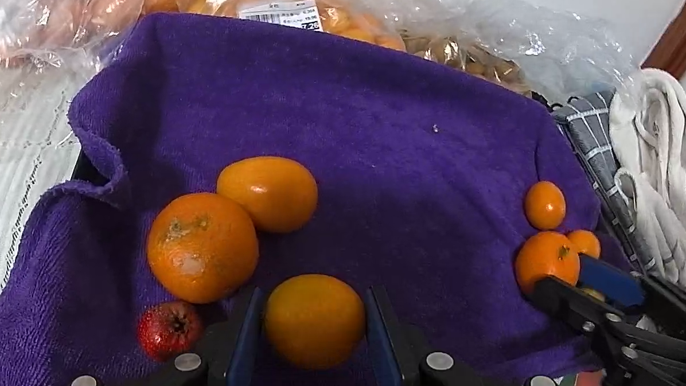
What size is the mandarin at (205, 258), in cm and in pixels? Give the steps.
Actual size ≈ 3.9 cm
Endpoints: (184, 195), (219, 299)
Size in pixels = √((219 − 184)² + (299 − 195)²) = 110 px
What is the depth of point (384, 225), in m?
0.175
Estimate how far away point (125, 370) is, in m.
0.095
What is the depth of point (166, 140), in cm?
16.5
